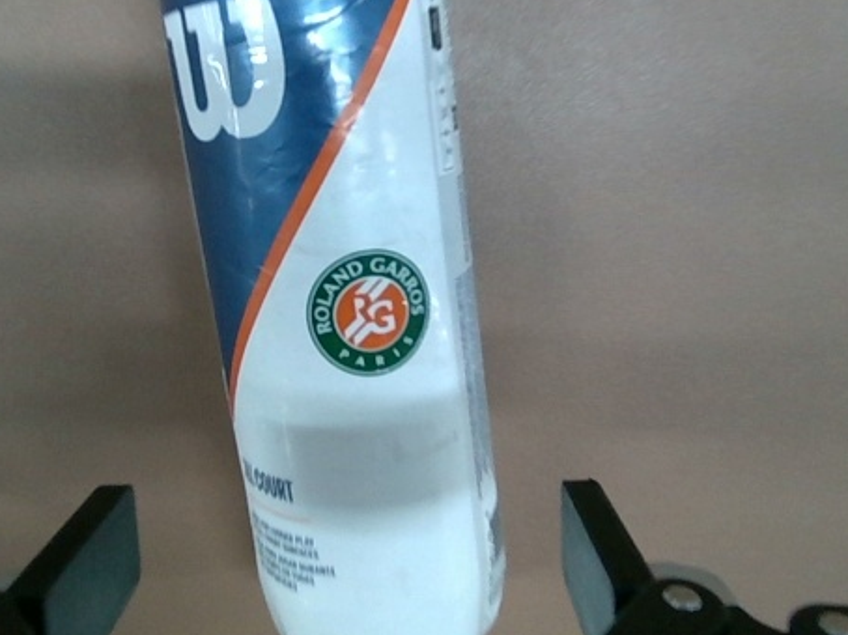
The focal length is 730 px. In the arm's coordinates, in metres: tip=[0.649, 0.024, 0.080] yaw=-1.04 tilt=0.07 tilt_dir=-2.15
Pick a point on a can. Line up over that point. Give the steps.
Can: at (305, 15)
Spot straight below the gripper: (351, 470)
Offset right in the image ≈ -0.006 m
Offset up in the image ≈ 0.106 m
Image right, in the arm's axes = (cos(yaw), sin(yaw)) = (cos(-1.04), sin(-1.04)) = (0.506, -0.862)
Image up, in the arm's axes = (-sin(yaw), cos(yaw)) = (0.862, 0.506)
Move = offset right * image right + offset up * image up = -0.006 * (0.506, -0.862) + 0.106 * (0.862, 0.506) = (0.088, 0.059) m
Goal = tip + move = (0.649, 0.024) + (0.088, 0.059) = (0.737, 0.083) m
Distance to move = sqrt(0.088^2 + 0.059^2) = 0.106 m
Lined up before moving (within 0.02 m)? 0.106 >= 0.02, so no
